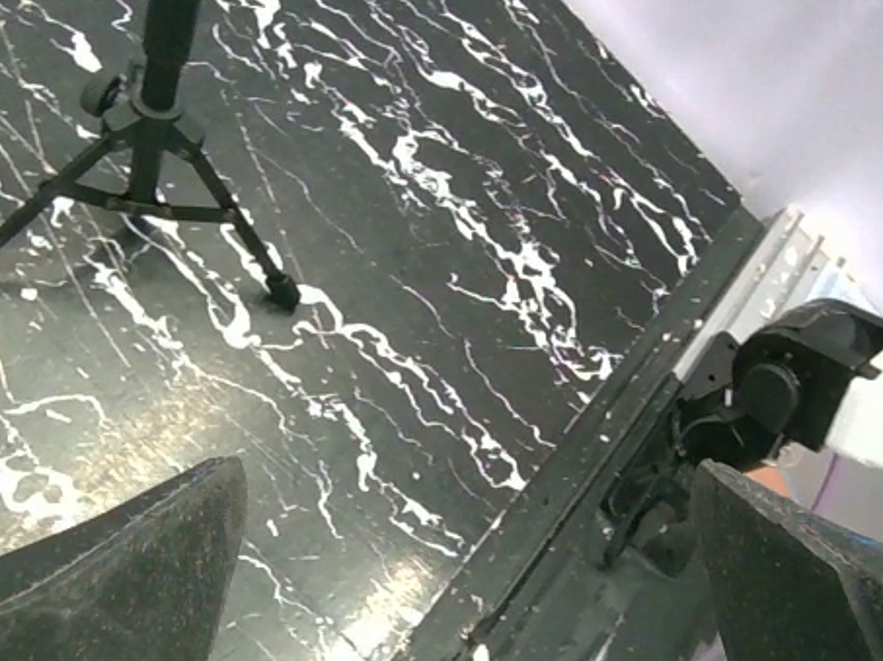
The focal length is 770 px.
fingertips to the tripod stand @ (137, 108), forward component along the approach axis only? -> I'd say 0.220 m.
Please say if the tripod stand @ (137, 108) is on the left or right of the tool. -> Hmm, left.
